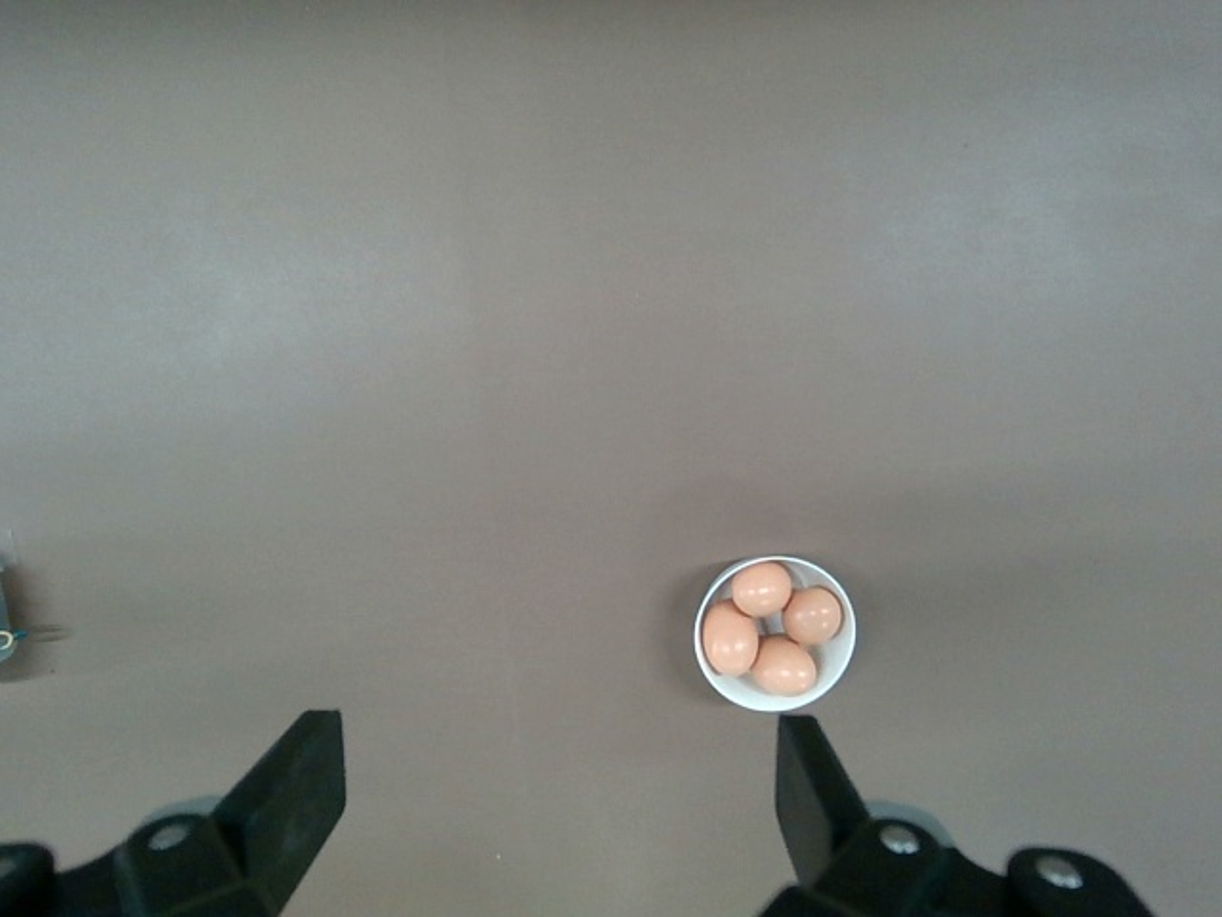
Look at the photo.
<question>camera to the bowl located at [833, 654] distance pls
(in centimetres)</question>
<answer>Roughly 53.7 cm.</answer>
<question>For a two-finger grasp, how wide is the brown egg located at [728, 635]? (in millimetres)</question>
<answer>Roughly 41 mm.</answer>
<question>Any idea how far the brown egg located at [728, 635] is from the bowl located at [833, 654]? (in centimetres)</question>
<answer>Roughly 8.0 cm.</answer>
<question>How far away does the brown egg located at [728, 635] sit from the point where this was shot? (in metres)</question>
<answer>Roughly 0.530 m.</answer>
